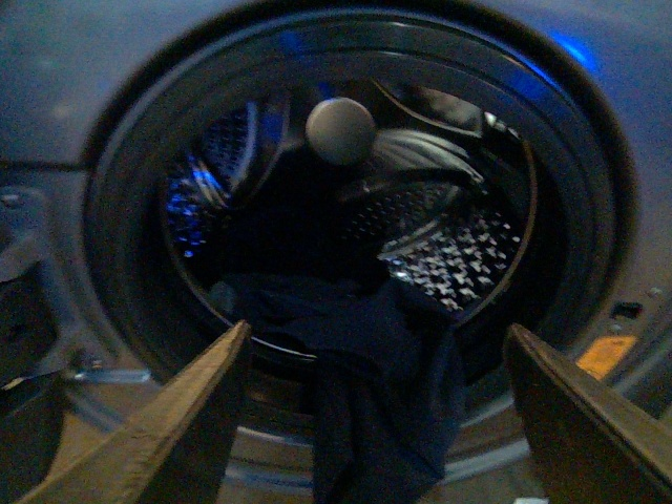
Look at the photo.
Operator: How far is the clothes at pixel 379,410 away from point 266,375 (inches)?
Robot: Around 4.6 in.
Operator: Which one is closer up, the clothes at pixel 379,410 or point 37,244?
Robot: Point 37,244.
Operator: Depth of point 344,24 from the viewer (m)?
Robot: Around 0.209 m.
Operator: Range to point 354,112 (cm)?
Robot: Around 63.8 cm.
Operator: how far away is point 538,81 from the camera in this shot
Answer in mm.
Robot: Around 226 mm.
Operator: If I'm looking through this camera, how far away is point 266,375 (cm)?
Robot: Around 42.2 cm.
